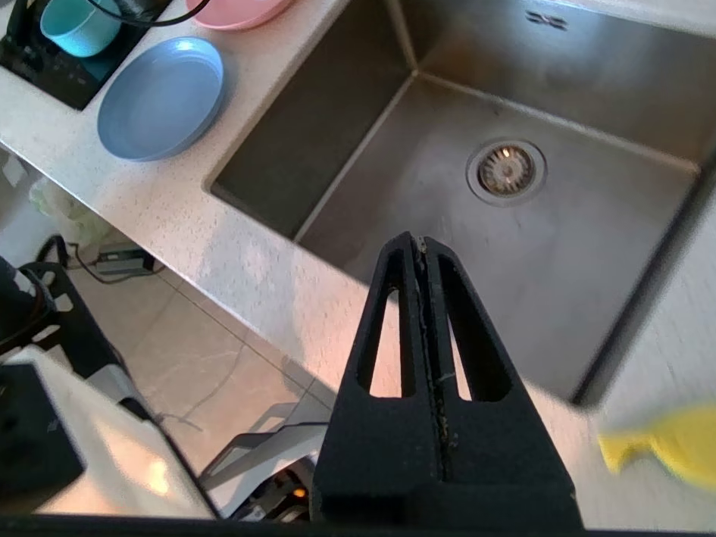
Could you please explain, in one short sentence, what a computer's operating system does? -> It manages the computer's hardware and lets other programs run.
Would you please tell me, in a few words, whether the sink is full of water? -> No, it isn't.
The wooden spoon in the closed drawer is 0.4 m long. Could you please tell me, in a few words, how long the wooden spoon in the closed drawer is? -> 0.4 m long.
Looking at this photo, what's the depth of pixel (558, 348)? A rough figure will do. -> 634 millimetres
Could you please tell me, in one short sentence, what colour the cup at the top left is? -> The cup is light turquoise blue.
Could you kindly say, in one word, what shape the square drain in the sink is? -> Round, actually.
